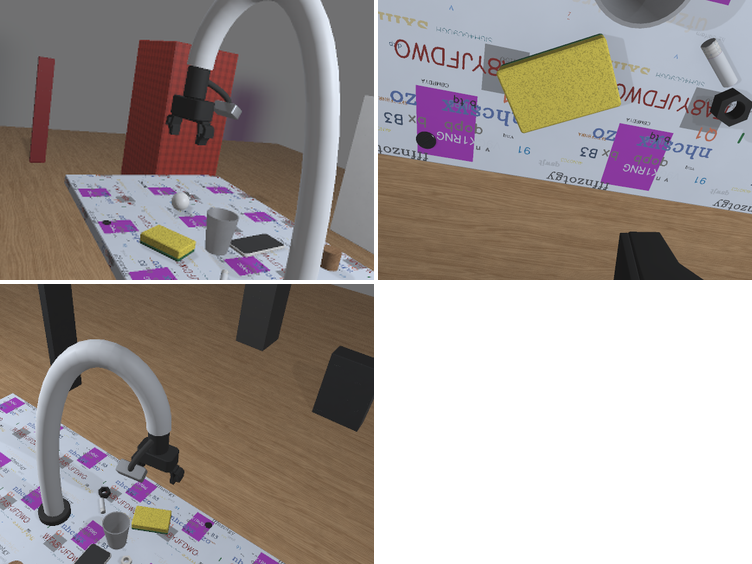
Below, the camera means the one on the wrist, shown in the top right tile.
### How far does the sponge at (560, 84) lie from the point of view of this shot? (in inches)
11.2 in

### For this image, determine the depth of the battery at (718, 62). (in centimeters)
28.6 cm

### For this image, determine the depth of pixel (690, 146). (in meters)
0.347 m

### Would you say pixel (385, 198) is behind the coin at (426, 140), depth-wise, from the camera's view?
yes

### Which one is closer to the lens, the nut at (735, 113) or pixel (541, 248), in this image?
the nut at (735, 113)

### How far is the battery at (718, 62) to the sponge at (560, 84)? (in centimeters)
15.1 cm

